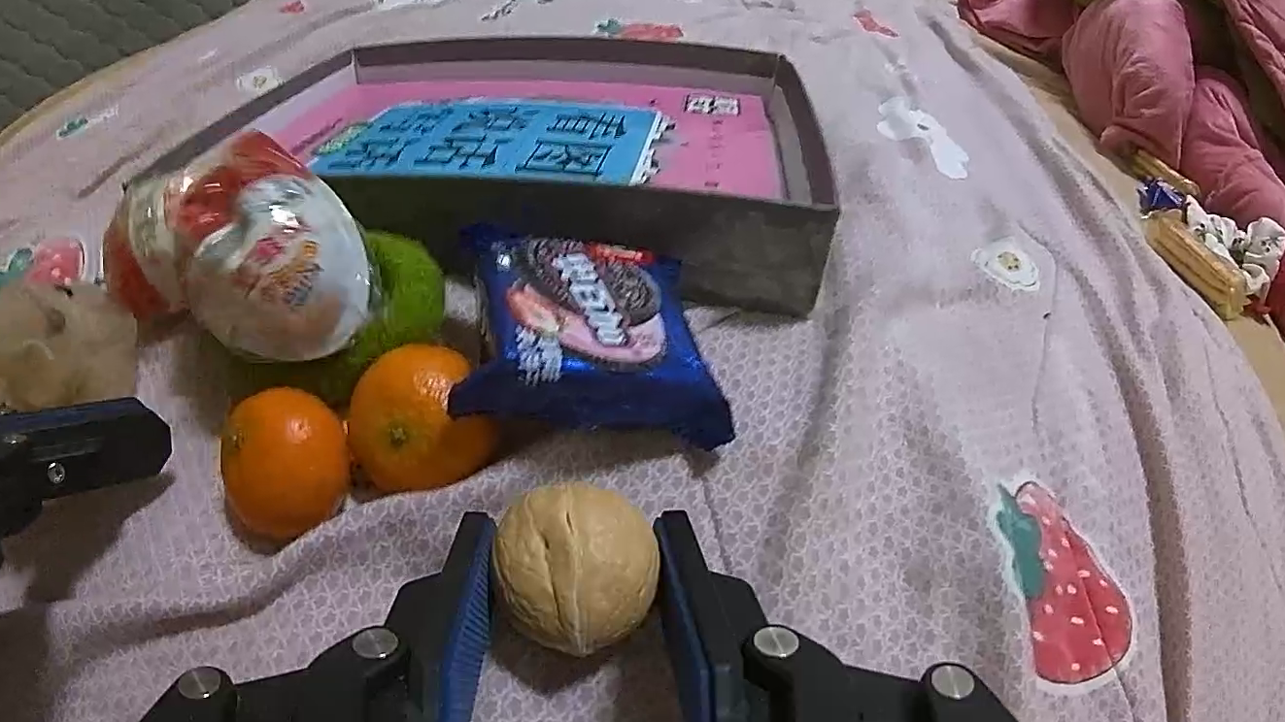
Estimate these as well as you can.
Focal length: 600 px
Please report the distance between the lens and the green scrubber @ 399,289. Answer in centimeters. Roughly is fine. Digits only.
17
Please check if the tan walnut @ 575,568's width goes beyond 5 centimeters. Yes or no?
no
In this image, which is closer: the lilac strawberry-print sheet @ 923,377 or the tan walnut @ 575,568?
tan walnut
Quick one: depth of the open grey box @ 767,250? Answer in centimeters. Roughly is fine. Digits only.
17
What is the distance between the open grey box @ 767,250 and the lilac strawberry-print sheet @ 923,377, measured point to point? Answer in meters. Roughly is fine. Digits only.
0.06
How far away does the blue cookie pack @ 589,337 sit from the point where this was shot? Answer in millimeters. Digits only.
137
